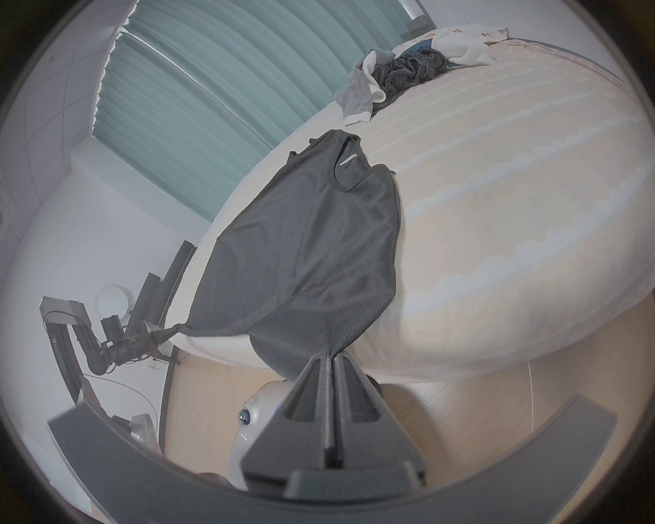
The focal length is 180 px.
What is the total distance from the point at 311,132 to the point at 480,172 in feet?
2.403

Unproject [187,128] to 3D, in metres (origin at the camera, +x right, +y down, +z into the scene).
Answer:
(-1.470, -1.401, 1.265)

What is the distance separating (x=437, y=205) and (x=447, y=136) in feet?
0.394

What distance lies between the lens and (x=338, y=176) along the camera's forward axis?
264 millimetres

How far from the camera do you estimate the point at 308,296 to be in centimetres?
16.5

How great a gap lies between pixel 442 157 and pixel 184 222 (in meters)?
2.950

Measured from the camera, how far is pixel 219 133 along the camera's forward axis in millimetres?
1396

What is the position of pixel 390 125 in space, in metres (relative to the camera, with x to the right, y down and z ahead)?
(0.115, -0.246, 0.260)

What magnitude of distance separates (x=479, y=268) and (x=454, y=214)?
1.95 inches

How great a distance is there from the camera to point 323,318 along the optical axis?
13.6 centimetres

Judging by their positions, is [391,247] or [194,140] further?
[194,140]

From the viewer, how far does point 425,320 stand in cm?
10.6

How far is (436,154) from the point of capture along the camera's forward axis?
0.526ft

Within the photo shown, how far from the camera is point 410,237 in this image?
13.7 cm

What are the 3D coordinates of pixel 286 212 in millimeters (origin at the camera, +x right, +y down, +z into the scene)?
(-75, -90, 313)

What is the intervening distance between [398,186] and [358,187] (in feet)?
0.158

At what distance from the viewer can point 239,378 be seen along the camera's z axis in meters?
0.840

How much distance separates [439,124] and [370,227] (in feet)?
0.657

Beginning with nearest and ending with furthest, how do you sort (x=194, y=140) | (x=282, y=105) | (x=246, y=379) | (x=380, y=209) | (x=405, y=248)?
(x=405, y=248)
(x=380, y=209)
(x=246, y=379)
(x=282, y=105)
(x=194, y=140)

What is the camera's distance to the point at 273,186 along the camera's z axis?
1.507 feet

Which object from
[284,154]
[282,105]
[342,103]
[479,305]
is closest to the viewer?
[479,305]

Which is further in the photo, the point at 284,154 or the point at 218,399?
the point at 218,399

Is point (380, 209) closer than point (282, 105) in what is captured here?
Yes
